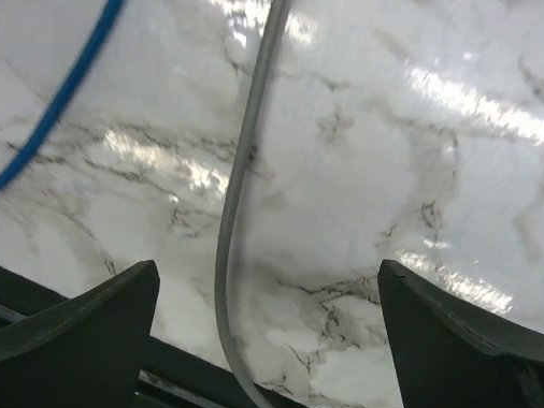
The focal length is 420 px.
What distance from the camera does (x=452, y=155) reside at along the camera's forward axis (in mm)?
187

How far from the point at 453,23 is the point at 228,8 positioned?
0.313ft

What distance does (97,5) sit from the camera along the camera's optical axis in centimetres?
19.2

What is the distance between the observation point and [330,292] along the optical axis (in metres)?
0.209

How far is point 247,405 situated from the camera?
9.03 inches

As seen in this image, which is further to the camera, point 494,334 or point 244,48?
point 244,48

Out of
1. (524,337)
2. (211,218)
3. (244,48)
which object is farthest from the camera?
(211,218)

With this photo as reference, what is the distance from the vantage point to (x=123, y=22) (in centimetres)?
19.3

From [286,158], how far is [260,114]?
0.023 meters

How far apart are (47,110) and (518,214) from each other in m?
0.227

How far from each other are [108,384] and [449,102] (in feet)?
0.550

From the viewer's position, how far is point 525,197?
0.187m

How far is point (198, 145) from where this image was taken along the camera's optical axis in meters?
0.201

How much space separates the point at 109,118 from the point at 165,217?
54 millimetres

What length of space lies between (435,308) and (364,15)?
13.3 centimetres

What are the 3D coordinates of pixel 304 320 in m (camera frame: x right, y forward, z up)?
(0.017, 0.215, -0.060)

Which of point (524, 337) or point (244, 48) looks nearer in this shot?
point (524, 337)

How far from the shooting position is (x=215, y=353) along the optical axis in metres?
0.226

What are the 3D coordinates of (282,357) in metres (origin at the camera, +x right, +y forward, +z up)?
(0.005, 0.221, -0.081)

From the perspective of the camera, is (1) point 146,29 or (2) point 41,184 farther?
(2) point 41,184

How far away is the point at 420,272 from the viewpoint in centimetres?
20.1

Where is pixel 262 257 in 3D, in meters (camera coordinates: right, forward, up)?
(-0.004, 0.210, -0.026)

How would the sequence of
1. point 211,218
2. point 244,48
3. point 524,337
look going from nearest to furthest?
point 524,337, point 244,48, point 211,218
